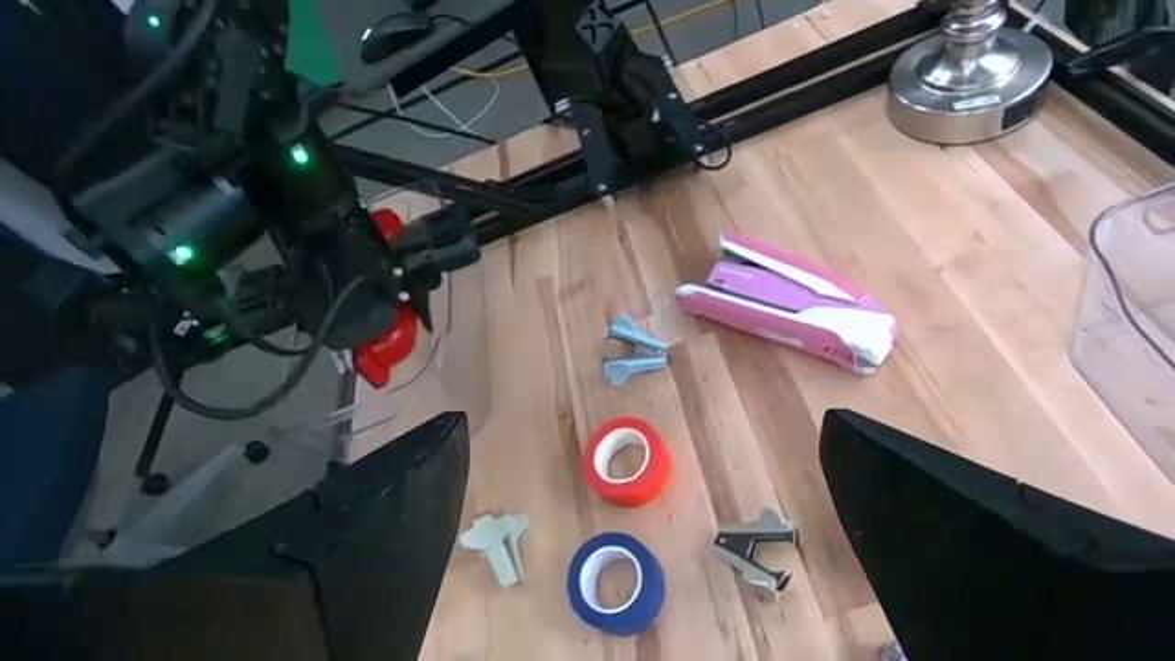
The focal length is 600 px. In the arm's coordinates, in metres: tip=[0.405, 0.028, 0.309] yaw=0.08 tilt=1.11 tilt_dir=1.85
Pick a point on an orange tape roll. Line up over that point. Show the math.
Orange tape roll: pixel (626, 432)
Where the gripper would land: below the picture
Gap right in the picture ≈ -0.101 m
Gap up in the picture ≈ 0.179 m
Picture right, in the arm's axes = (cos(yaw), sin(yaw)) = (cos(0.08), sin(0.08)) = (0.997, 0.080)
Picture up, in the arm's axes = (-sin(yaw), cos(yaw)) = (-0.080, 0.997)
Move = gap right × picture right + gap up × picture up = -0.101 × (0.997, 0.080) + 0.179 × (-0.080, 0.997) = (-0.115, 0.170) m
Goal = tip + move = (0.405, 0.028) + (-0.115, 0.170) = (0.290, 0.198) m
Distance to move = √((-0.115)² + 0.170²) = 0.205 m
Lined up before moving (within 0.02 m)? 0.205 ≥ 0.02, so no
